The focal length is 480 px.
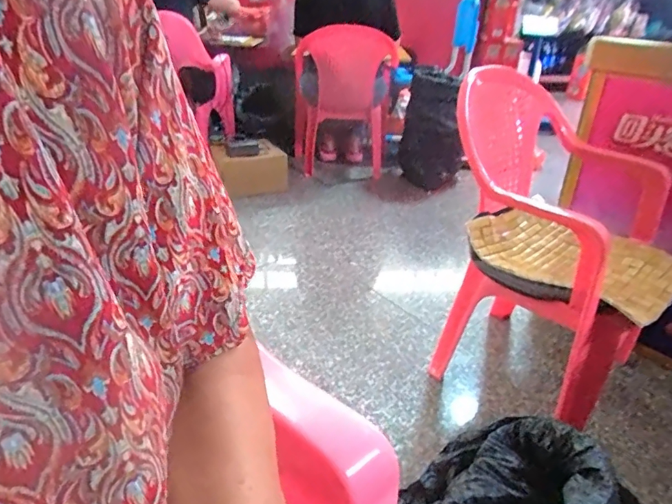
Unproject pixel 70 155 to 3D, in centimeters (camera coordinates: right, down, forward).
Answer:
(-9.9, -3.6, 18.0)

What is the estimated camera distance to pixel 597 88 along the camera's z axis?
3.660 feet

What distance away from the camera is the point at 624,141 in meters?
1.145

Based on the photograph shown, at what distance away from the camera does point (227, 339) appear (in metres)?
0.289

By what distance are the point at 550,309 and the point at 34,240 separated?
85.2 cm

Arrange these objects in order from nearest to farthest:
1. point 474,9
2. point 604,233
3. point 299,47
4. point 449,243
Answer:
point 604,233 → point 449,243 → point 299,47 → point 474,9

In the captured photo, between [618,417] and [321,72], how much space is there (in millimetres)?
1809

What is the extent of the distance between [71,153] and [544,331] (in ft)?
4.270

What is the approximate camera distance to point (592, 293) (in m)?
0.781

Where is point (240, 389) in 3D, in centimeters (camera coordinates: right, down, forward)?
(-5.7, 8.1, 28.4)

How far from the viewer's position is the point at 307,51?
222.4 centimetres

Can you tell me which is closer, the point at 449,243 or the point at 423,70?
the point at 449,243

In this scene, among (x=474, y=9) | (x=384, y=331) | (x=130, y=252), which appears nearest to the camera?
(x=130, y=252)

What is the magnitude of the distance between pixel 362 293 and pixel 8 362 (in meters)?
1.306

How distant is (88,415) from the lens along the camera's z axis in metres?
0.183

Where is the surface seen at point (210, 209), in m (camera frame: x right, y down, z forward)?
(-0.069, -0.024, 0.268)

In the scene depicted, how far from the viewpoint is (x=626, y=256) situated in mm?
961

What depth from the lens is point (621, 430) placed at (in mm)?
1023

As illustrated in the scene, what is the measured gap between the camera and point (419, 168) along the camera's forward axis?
250.1cm

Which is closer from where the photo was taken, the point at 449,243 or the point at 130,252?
the point at 130,252

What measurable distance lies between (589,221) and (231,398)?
2.183ft

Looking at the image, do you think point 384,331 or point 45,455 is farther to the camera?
point 384,331

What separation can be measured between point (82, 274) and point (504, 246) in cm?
94.7
